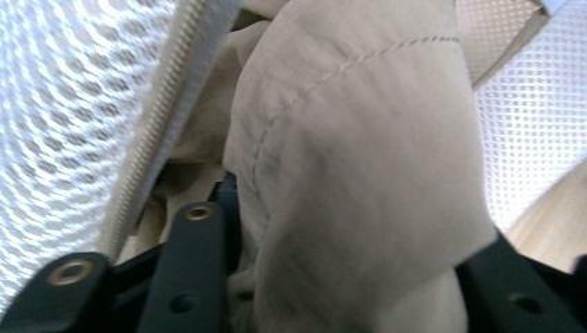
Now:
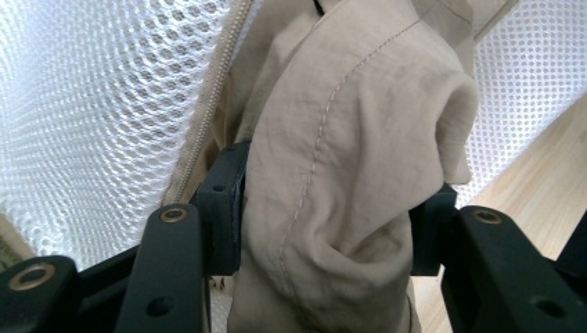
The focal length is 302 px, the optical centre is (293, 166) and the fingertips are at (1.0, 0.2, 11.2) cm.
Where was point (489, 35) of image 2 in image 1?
[487, 85]
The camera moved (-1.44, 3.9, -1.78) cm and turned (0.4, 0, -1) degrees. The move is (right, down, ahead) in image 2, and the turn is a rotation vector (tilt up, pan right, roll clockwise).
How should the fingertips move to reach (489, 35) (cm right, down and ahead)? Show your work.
Same point in image 1: (487, 85)
Lens distortion: small
Corrected for the turn = (487, 85) rotated by (-0.4, 0, 1) degrees = (488, 91)
Shift in y = 91 - 35 = 56 px
Pixels from centre = 91 - 166 = -75 px
Depth = (focal length * move down - pixels from centre * move ahead) / shift = (302 * 3.9 - (-75) * (-1.78)) / 56 = (1177.8 - 133.5) / 56 = 1044.3 / 56 = 18.6 cm
Right of the camera ≈ 12.2 cm
Down from the camera ≈ -8.2 cm
Offset = (right, down, depth) - fingertips = (12.2, -8.2, 18.6) - (1.0, 0.2, 11.2) = (11.2, -8.4, 7.4) cm
Between the fingers? no
